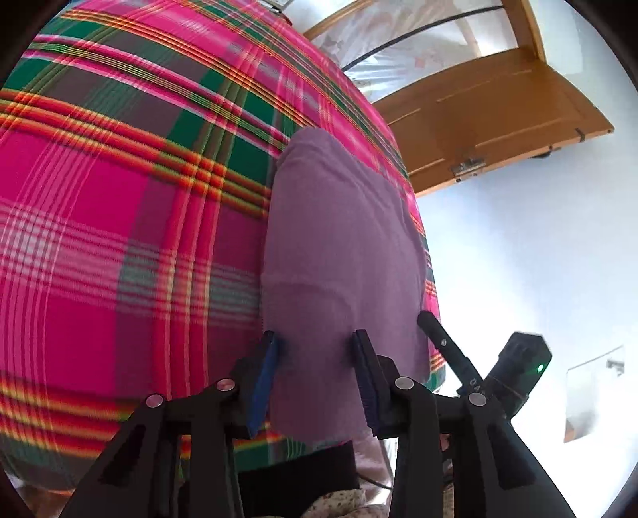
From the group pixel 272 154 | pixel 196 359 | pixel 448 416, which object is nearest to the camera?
pixel 448 416

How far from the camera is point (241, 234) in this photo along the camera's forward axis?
12.8 centimetres

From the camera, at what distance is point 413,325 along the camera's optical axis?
0.228 m

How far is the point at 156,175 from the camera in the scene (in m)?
0.093

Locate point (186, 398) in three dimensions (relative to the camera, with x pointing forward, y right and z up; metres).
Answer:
(0.068, -0.045, -0.043)

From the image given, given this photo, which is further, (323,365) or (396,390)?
(323,365)

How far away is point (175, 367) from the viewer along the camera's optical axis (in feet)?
0.276

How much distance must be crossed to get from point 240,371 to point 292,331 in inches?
1.64

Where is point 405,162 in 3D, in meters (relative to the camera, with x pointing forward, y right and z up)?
(1.178, 0.474, 0.604)

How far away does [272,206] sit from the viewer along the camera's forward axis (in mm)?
147

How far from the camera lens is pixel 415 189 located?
109.3cm

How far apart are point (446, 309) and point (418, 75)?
167.1 centimetres

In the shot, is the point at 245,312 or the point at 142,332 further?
the point at 245,312

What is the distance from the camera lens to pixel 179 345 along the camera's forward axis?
0.290 feet

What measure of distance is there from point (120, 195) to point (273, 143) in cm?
12.5

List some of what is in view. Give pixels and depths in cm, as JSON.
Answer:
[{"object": "open wooden door", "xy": [490, 132], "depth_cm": 85.5}]

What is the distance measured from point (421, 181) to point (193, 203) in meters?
1.209

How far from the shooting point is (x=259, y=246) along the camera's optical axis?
13.6 cm
